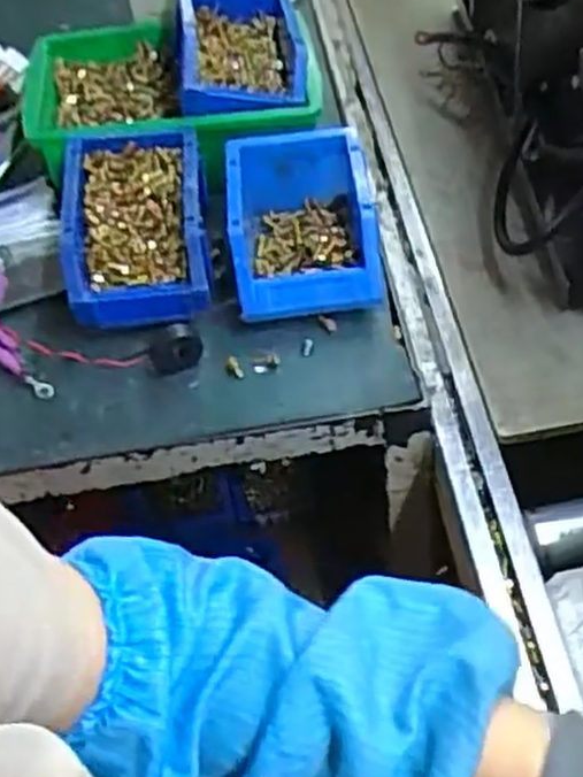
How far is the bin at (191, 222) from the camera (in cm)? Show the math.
Opposite edges: (132, 134), (132, 329)
Actual size ≈ 15.5 cm
Size in pixels = 329 − 134 = 195 px
Focal length ≈ 880 px
Depth = focal length × actual size ÷ size in pixels = 880 × 15.5 ÷ 195 = 69.9 cm
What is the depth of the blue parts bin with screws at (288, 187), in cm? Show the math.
Opposite edges: (307, 130), (307, 316)
Actual size ≈ 14.8 cm
Size in pixels = 316 − 130 = 186 px
Depth = focal length × actual size ÷ size in pixels = 880 × 14.8 ÷ 186 = 70.0 cm
